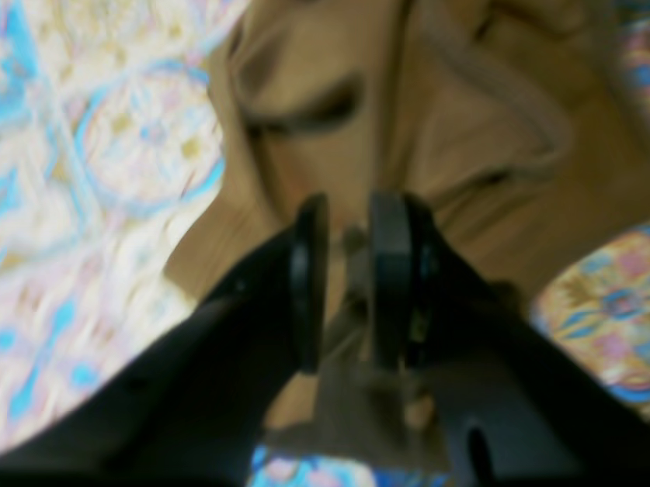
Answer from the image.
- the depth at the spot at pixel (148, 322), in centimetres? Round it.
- 22 cm.
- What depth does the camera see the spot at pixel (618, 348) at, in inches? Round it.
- 8 in.
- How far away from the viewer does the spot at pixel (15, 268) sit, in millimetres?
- 236 mm.
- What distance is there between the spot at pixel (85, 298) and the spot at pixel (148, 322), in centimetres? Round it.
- 4 cm.
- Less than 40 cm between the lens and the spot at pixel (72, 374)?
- Yes.
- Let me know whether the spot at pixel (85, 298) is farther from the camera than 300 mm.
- No.
